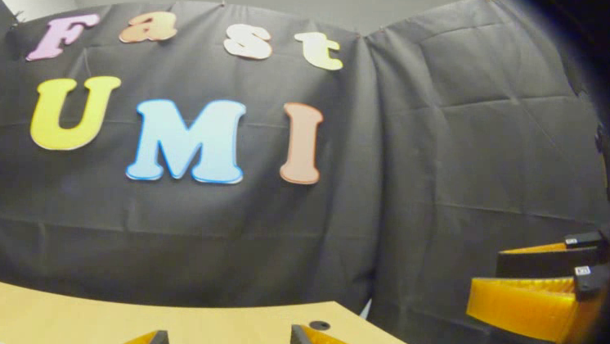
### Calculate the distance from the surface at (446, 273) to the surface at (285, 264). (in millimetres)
608

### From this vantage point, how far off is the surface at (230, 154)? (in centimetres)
85.5

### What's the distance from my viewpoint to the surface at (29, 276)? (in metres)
0.464

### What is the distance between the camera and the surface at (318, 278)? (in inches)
35.4

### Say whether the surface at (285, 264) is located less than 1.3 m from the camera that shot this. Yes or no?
yes

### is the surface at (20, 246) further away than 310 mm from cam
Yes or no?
yes

